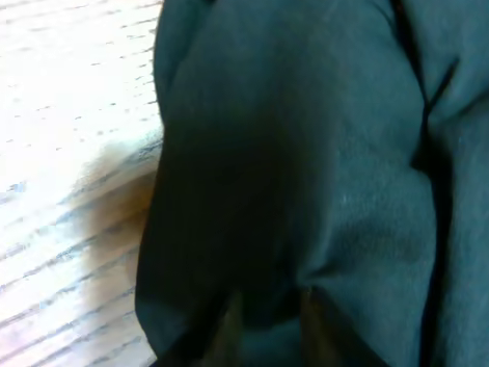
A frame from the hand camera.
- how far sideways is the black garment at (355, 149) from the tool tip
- 3 centimetres right
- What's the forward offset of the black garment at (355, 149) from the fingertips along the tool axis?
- 6 centimetres
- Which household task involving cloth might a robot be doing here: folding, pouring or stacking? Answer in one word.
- folding
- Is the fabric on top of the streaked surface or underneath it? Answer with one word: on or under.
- on
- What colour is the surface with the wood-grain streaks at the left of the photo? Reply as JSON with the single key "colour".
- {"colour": "white"}
